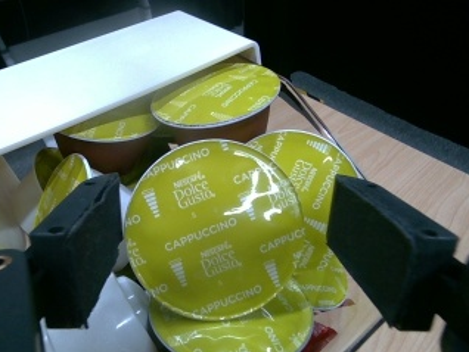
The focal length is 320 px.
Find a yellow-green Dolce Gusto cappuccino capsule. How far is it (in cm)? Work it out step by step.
Position in the image: (214, 230)
Opposite edges: (150, 293), (276, 167)
Size in pixels = √((276 - 150)² + (293 - 167)²) = 178 px
Actual size ≈ 5.1 cm
Depth = focal length × actual size / size in pixels = 320 × 5.1 / 178 = 9.2 cm
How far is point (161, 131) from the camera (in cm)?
13.5
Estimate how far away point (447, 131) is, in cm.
140.1
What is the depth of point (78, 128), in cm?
12.0
